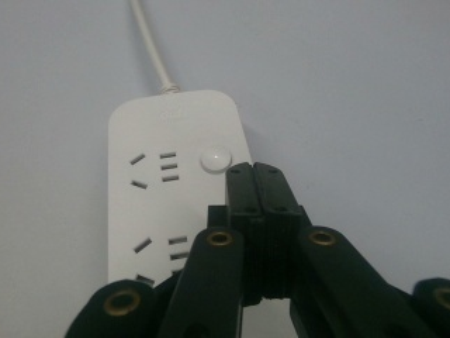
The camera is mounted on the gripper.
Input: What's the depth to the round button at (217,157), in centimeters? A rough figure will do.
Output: 14 centimeters.
